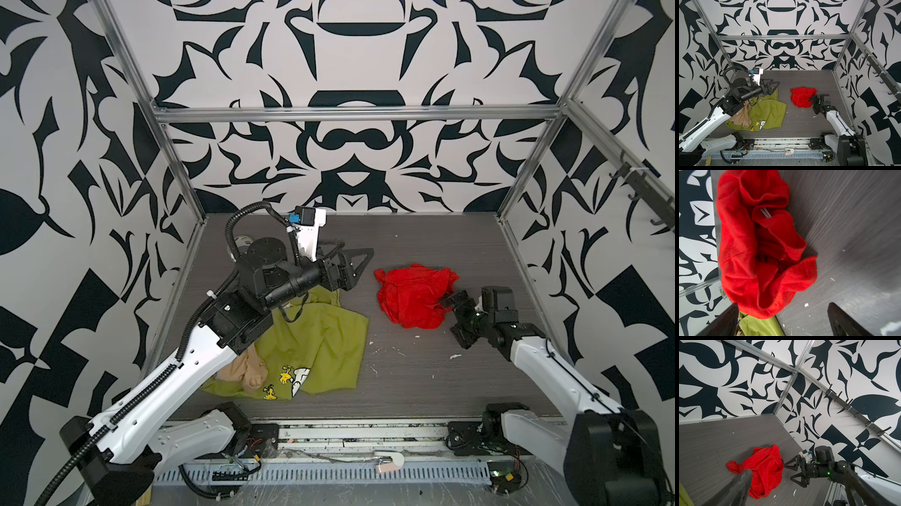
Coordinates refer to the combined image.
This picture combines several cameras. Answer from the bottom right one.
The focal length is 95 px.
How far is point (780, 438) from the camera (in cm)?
73.3
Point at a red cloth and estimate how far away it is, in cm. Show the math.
Position in the image: (765, 467)
Endpoints: (751, 455), (770, 491)
Size in pixels = sqrt((770 - 751)^2 + (491 - 455)^2) = 41 px
Real size: about 17.6 cm
Distance from the camera = focal length * real size / size in pixels = 95 * 17.6 / 41 = 40.8 cm
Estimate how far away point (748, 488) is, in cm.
9.0
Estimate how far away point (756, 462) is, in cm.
43.2
